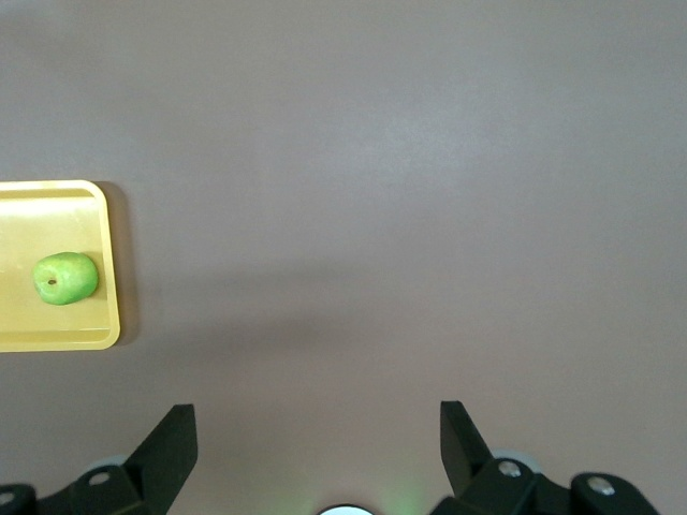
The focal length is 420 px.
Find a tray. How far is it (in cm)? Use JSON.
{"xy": [48, 217], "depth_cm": 64.6}
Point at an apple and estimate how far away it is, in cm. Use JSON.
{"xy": [66, 276], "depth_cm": 59.9}
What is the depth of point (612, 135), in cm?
60.9
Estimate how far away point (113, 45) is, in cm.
60.7
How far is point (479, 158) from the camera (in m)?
0.619
